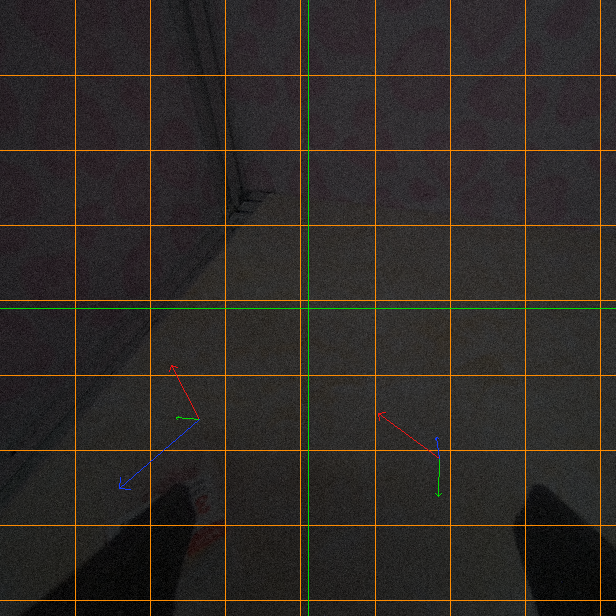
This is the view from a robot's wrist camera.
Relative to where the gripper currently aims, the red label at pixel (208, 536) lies 7 centimetres to the left and 7 centimetres down.
